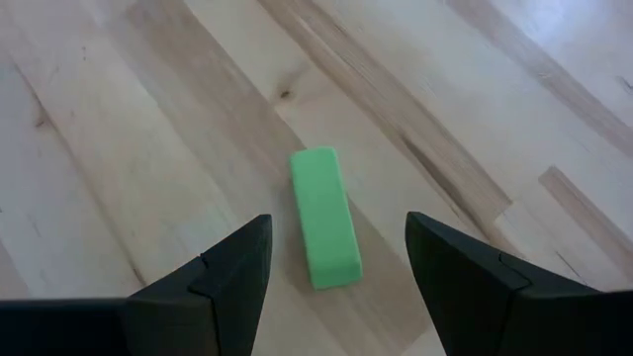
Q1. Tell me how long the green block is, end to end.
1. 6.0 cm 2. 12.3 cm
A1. 1. 6.0 cm

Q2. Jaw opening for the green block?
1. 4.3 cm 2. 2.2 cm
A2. 2. 2.2 cm

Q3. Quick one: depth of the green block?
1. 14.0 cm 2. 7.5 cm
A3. 1. 14.0 cm

